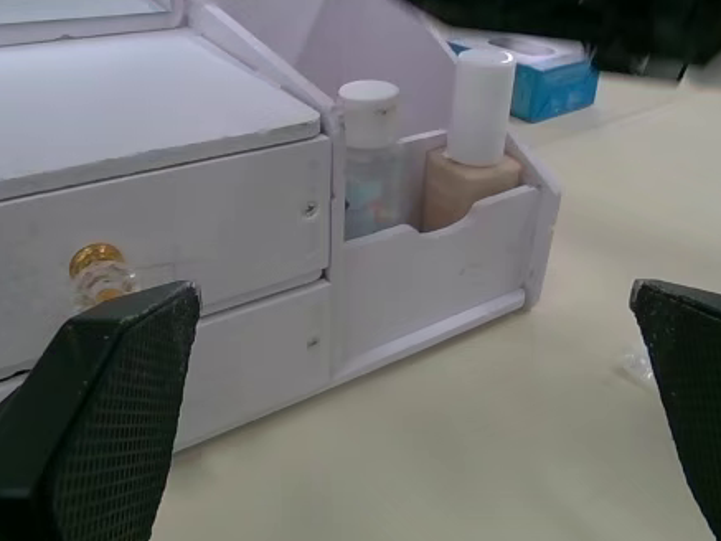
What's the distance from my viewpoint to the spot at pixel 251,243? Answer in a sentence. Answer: Along the camera's viewing axis, the spot at pixel 251,243 is 8.0 inches out.
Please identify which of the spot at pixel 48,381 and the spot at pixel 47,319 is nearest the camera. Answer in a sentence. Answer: Out of the spot at pixel 48,381 and the spot at pixel 47,319, closest to the camera is the spot at pixel 48,381.
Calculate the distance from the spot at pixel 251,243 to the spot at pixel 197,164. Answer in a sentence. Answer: The distance separating the spot at pixel 251,243 and the spot at pixel 197,164 is roughly 1.3 inches.
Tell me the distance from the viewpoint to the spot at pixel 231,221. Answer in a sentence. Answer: Relative to the camera, the spot at pixel 231,221 sits at a depth of 7.7 inches.
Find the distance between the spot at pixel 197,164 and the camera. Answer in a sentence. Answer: The spot at pixel 197,164 sits 7.1 inches from the camera.
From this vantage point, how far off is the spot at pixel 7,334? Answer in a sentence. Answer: The distance between the lens and the spot at pixel 7,334 is 6.7 inches.
